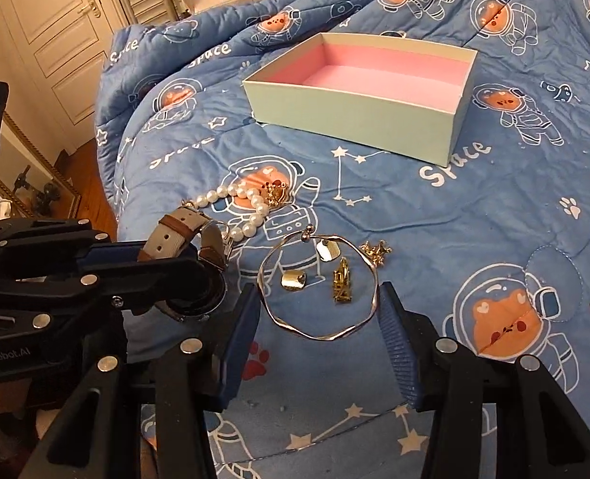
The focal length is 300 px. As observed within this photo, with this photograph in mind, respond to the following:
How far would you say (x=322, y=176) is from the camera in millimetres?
220

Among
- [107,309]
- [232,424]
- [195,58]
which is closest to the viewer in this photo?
[107,309]

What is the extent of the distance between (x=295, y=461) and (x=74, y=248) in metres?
0.147

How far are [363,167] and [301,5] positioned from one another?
33.1 centimetres

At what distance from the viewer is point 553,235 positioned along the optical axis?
14.6cm

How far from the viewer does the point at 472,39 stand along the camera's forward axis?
0.282m

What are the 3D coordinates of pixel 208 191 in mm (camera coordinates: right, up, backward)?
(-73, 39, -238)

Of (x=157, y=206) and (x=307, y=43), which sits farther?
(x=307, y=43)

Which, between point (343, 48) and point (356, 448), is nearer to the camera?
point (356, 448)

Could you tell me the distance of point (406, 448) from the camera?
0.354ft

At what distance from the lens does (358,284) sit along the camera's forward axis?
0.544ft

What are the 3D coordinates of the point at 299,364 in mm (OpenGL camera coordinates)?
(2, -65, -144)

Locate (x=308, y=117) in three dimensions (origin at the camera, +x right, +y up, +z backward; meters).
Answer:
(0.011, 0.107, -0.243)

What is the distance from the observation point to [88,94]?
1.622 m

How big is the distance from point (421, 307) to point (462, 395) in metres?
0.098

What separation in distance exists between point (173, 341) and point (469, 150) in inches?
10.20

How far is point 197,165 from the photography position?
259mm

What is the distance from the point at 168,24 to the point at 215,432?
554mm

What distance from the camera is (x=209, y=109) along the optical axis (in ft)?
1.046

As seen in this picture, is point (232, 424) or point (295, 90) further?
point (295, 90)

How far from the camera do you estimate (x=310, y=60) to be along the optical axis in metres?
0.316

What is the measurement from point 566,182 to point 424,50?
204mm

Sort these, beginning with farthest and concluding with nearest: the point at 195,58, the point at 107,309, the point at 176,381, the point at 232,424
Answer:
1. the point at 195,58
2. the point at 232,424
3. the point at 107,309
4. the point at 176,381
